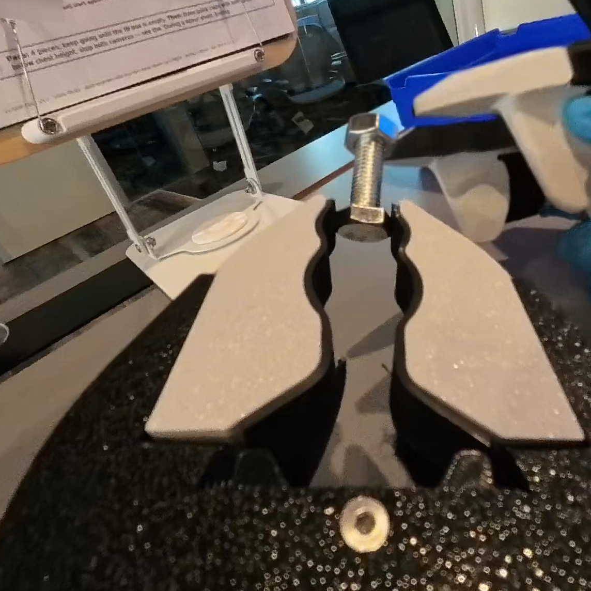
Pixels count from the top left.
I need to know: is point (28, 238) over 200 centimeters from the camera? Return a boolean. True
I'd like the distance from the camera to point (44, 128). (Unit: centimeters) 31.7 centimeters.
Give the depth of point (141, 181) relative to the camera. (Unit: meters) 3.892 meters.
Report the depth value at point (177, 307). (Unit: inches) 3.6 inches.
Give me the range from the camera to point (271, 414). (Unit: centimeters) 7.1 centimeters.
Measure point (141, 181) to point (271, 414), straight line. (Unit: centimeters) 418.8 centimeters.
